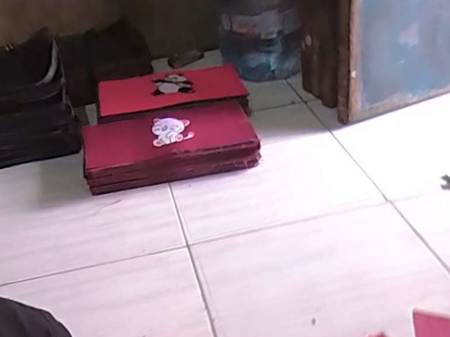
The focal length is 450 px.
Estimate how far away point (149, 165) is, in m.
0.946
